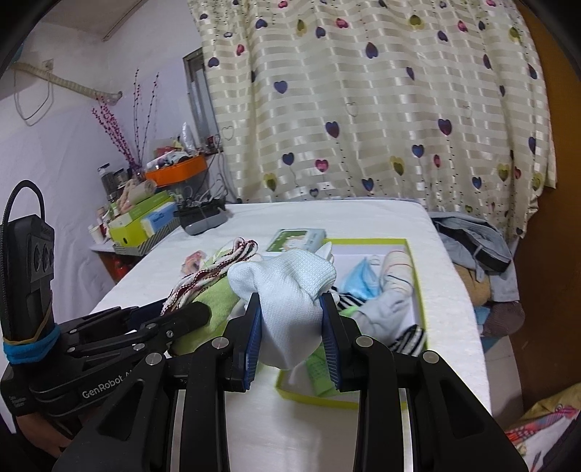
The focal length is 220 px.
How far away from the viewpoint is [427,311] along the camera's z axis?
0.256m

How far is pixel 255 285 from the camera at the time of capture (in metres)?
0.114

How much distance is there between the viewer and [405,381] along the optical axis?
0.060 metres

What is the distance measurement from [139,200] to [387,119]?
0.980 meters

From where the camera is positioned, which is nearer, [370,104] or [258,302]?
[258,302]

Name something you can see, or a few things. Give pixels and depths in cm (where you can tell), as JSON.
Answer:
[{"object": "white sock", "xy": [287, 290], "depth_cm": 10.4}, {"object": "white table", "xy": [363, 225], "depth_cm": 48.8}, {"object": "green-rimmed box", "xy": [417, 276]}]

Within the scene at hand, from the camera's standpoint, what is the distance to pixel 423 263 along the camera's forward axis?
1.116ft

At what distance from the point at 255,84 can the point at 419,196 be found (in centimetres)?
71.7

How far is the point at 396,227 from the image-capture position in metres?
0.456

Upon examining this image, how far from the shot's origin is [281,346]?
0.328ft

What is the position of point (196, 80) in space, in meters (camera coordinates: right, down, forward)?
(-0.444, -0.783, 0.794)

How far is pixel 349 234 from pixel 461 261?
39.2 cm

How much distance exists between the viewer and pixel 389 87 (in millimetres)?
540

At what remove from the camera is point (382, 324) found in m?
0.215

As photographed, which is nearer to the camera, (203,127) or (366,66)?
(366,66)

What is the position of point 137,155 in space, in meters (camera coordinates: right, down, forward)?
(-0.803, -0.467, 0.917)

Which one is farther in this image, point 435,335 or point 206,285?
point 435,335

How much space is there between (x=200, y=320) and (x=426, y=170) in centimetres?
80.6
